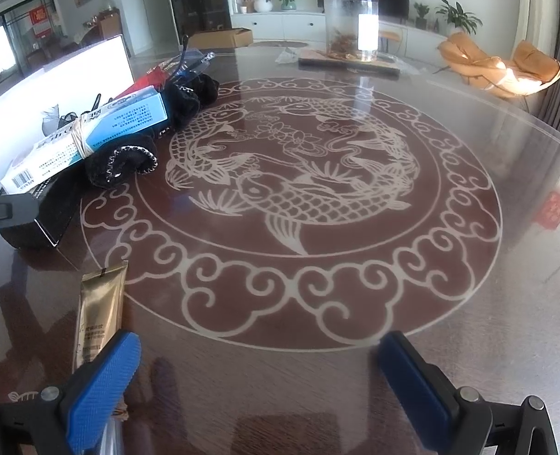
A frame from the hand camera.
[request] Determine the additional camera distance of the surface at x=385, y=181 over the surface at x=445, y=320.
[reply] Around 6.9 cm
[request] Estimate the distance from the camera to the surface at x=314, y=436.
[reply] Around 8.8 cm
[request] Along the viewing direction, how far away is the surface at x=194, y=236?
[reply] Around 15.9 cm
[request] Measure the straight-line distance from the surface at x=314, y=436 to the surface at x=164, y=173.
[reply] Around 19.9 cm
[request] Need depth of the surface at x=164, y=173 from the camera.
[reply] Around 20.4 cm
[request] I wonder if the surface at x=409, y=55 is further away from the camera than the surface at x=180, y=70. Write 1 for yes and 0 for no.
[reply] 1
